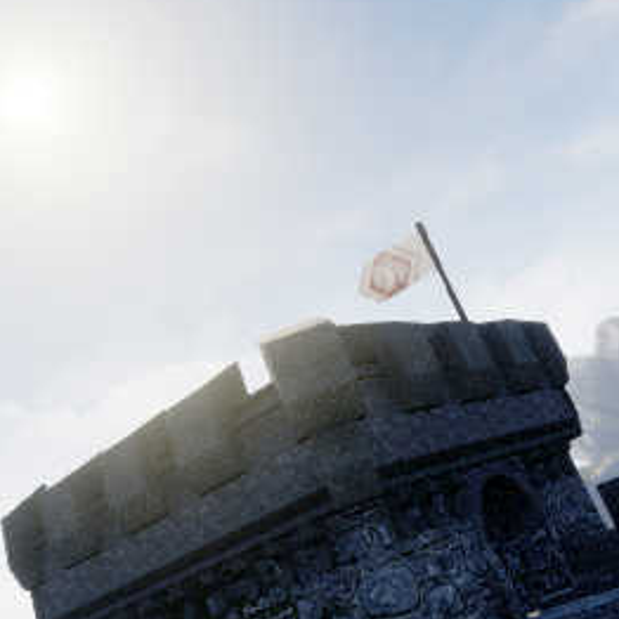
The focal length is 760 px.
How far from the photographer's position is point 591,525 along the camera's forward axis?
20.4 m

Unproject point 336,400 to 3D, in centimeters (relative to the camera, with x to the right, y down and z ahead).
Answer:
(45, 157, 1399)

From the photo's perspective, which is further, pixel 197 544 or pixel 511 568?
pixel 511 568

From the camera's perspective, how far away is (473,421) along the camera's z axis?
691 inches

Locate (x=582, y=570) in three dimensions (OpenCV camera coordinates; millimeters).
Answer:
(6045, 5714, 18141)

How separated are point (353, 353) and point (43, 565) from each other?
32.0 ft

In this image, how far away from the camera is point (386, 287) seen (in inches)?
958

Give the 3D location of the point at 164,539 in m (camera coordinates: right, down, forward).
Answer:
(-3.13, 4.77, 16.65)

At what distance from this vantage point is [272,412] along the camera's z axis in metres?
14.8

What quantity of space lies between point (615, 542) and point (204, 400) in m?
9.66

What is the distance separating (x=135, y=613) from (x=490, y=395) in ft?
30.9

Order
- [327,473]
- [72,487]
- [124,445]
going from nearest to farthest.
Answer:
[327,473] → [124,445] → [72,487]

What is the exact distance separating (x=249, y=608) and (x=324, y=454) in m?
4.05

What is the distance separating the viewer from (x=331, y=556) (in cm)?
1437

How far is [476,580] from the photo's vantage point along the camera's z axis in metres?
15.6

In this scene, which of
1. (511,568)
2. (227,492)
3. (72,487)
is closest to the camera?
(227,492)

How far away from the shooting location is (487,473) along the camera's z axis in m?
17.7

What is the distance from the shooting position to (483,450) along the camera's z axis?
1746 cm

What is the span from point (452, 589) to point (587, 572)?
15.7ft

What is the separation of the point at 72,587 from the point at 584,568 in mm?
11809

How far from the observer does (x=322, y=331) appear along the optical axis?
46.9ft

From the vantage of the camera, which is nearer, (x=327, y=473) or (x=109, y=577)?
(x=327, y=473)

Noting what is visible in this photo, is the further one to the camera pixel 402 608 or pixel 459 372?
pixel 459 372
